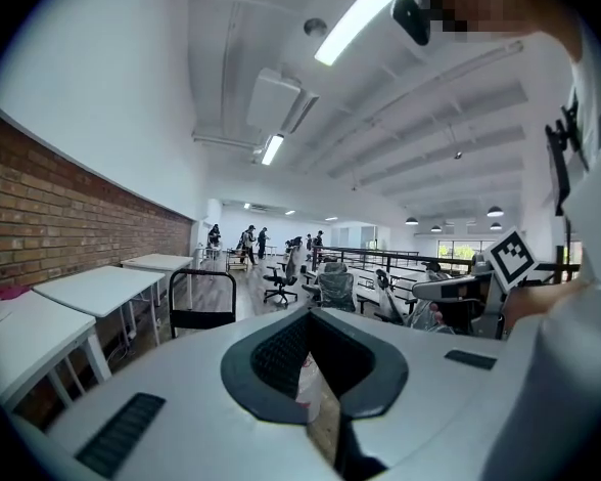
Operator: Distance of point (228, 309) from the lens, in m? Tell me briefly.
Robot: I'd estimate 2.12 m.
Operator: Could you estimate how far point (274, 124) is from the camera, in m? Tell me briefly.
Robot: Around 1.88 m.
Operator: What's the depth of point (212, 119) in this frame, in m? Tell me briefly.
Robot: Approximately 2.12 m.
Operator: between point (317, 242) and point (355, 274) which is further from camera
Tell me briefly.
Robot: Probably point (317, 242).
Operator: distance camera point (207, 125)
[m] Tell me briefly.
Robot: About 2.26 m.
